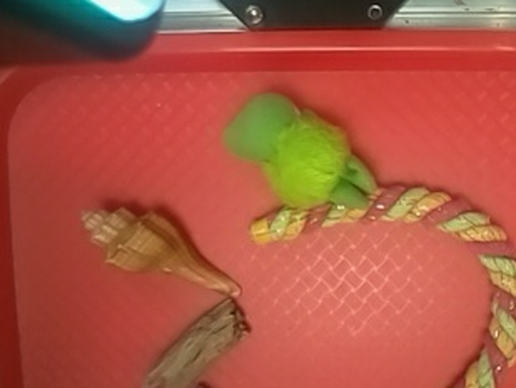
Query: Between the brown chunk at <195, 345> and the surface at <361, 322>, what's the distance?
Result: 8.6 centimetres
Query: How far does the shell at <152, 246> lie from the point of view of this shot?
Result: 28.4 centimetres
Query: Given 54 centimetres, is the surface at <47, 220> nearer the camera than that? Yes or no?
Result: yes
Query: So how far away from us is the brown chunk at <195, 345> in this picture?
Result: 29.3 centimetres
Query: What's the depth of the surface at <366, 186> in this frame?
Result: 26.3 centimetres
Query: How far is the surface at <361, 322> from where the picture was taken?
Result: 29.2 centimetres
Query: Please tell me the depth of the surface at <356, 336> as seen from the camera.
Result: 29.3 centimetres
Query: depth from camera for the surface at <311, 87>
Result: 28.7 centimetres
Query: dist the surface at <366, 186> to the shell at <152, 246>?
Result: 10.9 centimetres
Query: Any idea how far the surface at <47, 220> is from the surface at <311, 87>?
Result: 16.1 centimetres
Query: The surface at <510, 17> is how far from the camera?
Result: 26.0 centimetres
